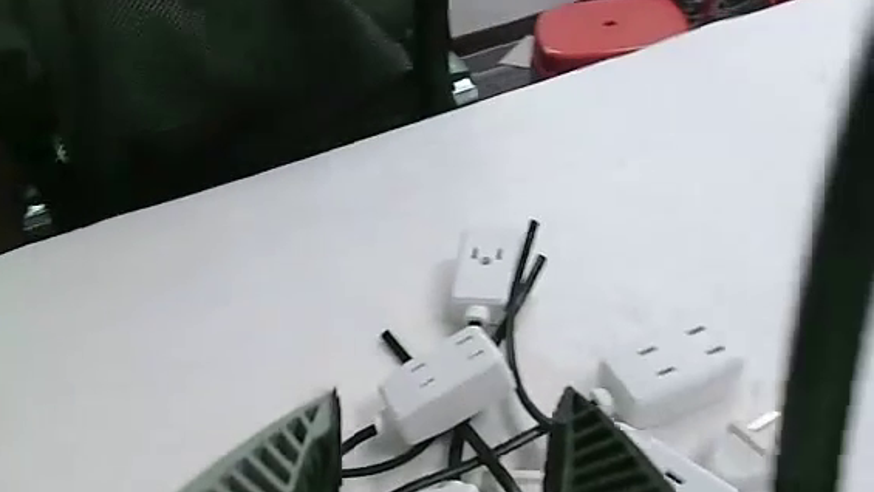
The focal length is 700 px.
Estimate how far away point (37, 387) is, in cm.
33.9
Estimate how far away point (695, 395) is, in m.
0.245
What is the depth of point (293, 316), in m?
0.335
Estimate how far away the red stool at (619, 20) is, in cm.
134.4
